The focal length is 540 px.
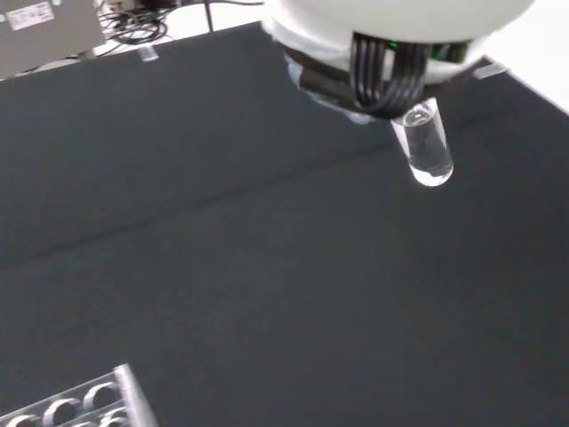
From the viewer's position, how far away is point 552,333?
43.5 centimetres

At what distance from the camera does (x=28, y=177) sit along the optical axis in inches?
22.81

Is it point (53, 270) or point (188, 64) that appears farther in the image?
point (188, 64)

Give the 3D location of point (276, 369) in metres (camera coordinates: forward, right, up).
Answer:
(0.417, -0.008, -0.119)

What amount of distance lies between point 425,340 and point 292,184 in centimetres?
21.3

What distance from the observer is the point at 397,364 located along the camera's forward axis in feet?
1.373

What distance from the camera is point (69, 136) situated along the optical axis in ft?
2.059

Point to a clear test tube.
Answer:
(425, 150)

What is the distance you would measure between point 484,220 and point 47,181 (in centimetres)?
44.5

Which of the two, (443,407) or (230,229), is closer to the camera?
(443,407)

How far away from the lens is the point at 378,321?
44.6 centimetres

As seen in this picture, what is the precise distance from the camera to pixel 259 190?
55.8 cm

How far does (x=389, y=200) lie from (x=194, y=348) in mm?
242

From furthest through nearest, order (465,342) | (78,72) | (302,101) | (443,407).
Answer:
1. (78,72)
2. (302,101)
3. (465,342)
4. (443,407)

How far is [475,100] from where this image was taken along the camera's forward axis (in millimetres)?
664

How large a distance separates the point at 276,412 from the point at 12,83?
1.844ft

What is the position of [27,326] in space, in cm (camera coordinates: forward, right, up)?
(45.0, -21.3, -9.2)

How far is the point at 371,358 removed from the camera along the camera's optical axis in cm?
42.2
